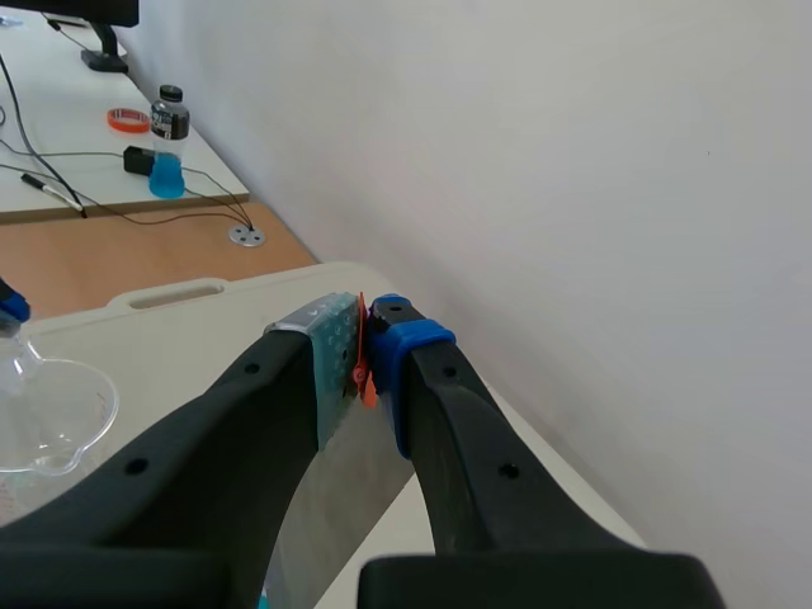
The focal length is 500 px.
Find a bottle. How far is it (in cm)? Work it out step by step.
Pixel: (170, 114)
Edges: (167, 197), (171, 85)
Size in the image = sqrt((171 - 167)**2 + (197 - 85)**2) = 112 px
True size ~ 22.3 cm
Distance from the camera = focal length * true size / size in the image = 500 * 22.3 / 112 = 99.6 cm
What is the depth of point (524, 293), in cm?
70.6
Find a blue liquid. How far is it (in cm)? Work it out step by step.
Pixel: (168, 184)
Edges: (166, 154), (166, 198)
Size in the image = 198 - 154 = 44 px
True size ~ 8.9 cm
Distance from the camera = focal length * true size / size in the image = 500 * 8.9 / 44 = 101.1 cm
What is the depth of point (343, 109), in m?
0.883
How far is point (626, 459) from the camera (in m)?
0.647
